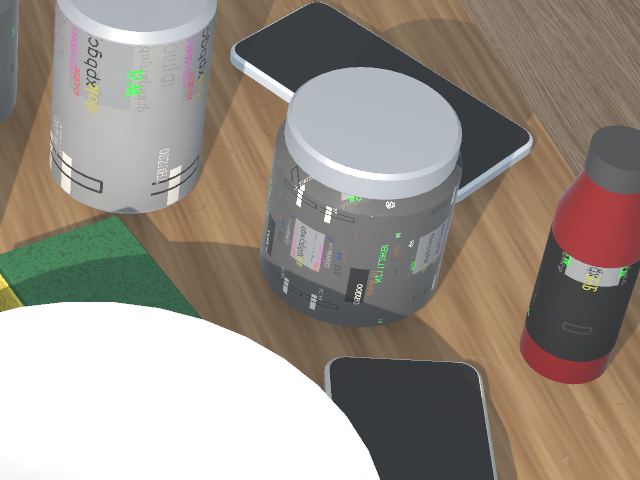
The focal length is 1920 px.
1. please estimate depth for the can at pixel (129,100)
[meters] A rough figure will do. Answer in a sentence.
The photo places the can at pixel (129,100) at a depth of 0.88m.
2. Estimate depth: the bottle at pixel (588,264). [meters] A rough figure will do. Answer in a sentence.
In this image, the depth of the bottle at pixel (588,264) is roughly 0.83m.
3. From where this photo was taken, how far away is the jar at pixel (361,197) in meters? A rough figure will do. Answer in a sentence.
The z-distance from the camera to the jar at pixel (361,197) is 0.84m.
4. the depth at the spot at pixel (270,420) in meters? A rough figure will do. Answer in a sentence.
Relative to the camera, the spot at pixel (270,420) sits at a depth of 0.73m.
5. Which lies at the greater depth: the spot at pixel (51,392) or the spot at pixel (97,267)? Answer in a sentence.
Of the spot at pixel (51,392) and the spot at pixel (97,267), the more distant from the viewpoint is the spot at pixel (97,267).
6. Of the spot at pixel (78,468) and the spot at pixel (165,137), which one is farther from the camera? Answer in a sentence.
Of the spot at pixel (165,137) and the spot at pixel (78,468), the more distant from the viewpoint is the spot at pixel (165,137).
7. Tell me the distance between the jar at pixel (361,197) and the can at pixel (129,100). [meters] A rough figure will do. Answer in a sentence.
Between the jar at pixel (361,197) and the can at pixel (129,100), the distance is 0.12m.
